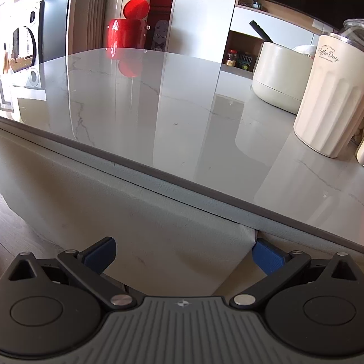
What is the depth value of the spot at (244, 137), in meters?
0.201 meters, roughly.
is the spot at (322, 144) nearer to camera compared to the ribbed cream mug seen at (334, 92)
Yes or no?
no
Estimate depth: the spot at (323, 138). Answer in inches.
7.8 inches.
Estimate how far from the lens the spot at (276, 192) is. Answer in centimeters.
14.5 centimeters, roughly.
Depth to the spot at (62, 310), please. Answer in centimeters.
Its depth is about 4.4 centimeters.
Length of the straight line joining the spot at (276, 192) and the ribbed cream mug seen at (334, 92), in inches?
About 5.4 inches apart.
